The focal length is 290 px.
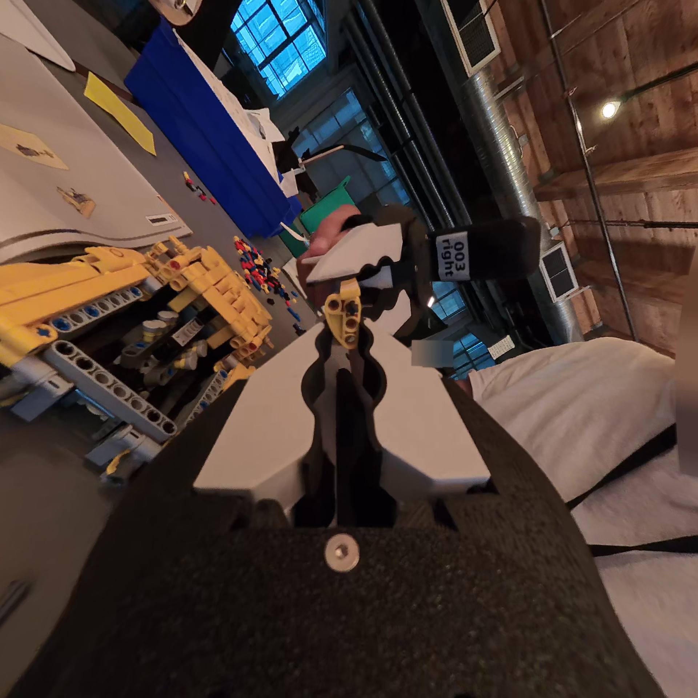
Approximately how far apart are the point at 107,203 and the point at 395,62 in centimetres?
573.9

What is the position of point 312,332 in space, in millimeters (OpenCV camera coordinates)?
(-15, -7, 119)

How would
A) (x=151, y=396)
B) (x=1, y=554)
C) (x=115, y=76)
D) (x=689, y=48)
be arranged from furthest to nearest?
(x=689, y=48) > (x=115, y=76) > (x=151, y=396) > (x=1, y=554)

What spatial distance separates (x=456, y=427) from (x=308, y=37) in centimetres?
729.4

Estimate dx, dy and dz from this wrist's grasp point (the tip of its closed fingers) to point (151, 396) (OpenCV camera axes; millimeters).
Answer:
(-107, 40, 7)

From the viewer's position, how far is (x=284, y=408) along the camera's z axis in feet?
0.274

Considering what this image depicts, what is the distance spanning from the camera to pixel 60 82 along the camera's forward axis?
0.287 m

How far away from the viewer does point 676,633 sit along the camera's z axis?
205mm

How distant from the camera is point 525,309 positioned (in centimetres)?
496.3

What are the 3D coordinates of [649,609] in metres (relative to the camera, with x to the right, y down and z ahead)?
(0.223, 0.194, 0.218)

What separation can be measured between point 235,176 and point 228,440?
0.532 metres

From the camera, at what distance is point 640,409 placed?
310mm

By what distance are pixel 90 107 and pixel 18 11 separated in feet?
0.300

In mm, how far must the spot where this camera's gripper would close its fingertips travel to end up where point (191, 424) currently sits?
92

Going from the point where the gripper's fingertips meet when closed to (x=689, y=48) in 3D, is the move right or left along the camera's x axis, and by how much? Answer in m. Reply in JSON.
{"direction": "right", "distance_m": 2.314}

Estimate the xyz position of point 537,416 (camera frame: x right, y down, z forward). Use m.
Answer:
(0.228, 0.081, 0.353)

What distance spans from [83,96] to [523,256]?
0.464 metres

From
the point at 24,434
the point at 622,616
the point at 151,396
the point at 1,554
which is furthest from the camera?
the point at 622,616

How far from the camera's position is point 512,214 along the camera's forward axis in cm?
350.5

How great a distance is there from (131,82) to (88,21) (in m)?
0.134

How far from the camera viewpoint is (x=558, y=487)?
0.297 m

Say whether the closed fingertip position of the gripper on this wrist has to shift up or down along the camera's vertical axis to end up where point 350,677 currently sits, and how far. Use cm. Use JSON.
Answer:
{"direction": "down", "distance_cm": 5.7}

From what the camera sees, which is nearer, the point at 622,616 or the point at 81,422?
the point at 81,422

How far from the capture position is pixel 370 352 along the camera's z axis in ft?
0.353

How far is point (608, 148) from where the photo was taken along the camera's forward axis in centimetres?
289.5

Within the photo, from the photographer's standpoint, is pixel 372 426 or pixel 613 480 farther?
pixel 613 480
